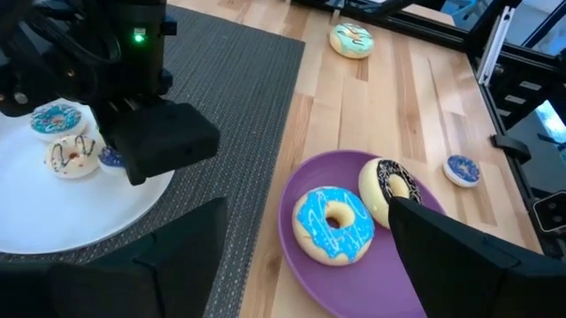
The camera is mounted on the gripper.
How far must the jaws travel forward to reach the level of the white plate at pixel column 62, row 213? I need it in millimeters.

About 132 millimeters along the axis.

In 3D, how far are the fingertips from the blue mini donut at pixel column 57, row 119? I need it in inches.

12.6 inches away.

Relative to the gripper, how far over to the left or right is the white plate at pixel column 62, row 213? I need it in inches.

My estimate is 8.5 inches left.

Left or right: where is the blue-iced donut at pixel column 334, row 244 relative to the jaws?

Right, judging by the image.

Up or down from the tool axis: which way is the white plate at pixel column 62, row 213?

Go down.

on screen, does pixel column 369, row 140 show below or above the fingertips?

Pixel column 369, row 140 appears above the fingertips in the shot.

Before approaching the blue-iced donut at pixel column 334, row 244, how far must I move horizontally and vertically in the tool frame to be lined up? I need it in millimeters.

It's 36 millimeters right and 107 millimeters down.

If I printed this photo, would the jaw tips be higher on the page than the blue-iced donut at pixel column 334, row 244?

Yes.

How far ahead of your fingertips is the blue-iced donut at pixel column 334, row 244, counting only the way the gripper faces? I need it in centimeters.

I'd say 12.8 centimeters.

